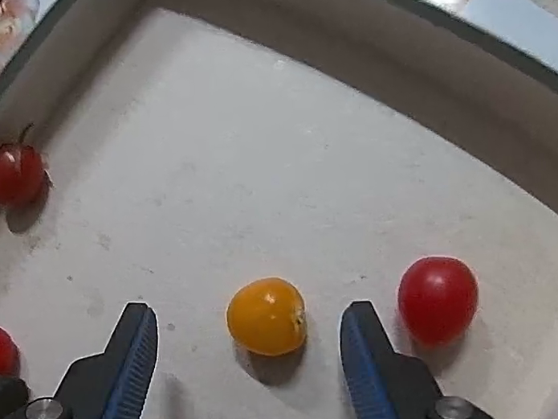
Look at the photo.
Horizontal move in the image needed to bring the shallow white tray at (420, 158) to the stemmed red tomato at (16, 172): left.
Vertical direction of the stemmed red tomato at (16, 172) from the orange tomato at (267, 314) in the frame: up
The side of the image the orange tomato at (267, 314) must move toward to reach the shallow white tray at (420, 158) is the right.
The shallow white tray at (420, 158) is the target; the vertical direction the orange tomato at (267, 314) needs to travel in the image is up.
